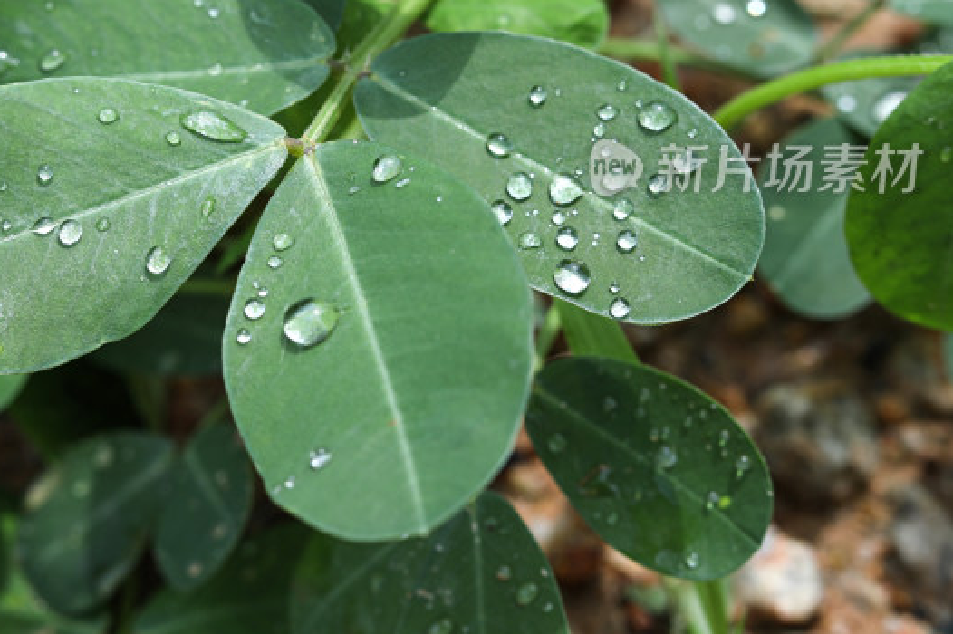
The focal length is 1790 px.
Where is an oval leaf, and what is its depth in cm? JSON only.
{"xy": [20, 227], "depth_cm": 16.8}
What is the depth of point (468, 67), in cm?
17.9
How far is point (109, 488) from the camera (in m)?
0.22
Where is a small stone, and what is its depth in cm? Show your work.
Location: (781, 580)
Edge pixels: (765, 535), (798, 624)
Size in the image = √((798 − 765)² + (624 − 535)²) = 95 px
True size ≈ 1.2 cm
Depth = focal length × true size ÷ size in the image = 1790 × 1.2 ÷ 95 = 22.6 cm
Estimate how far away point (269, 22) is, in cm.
18.3
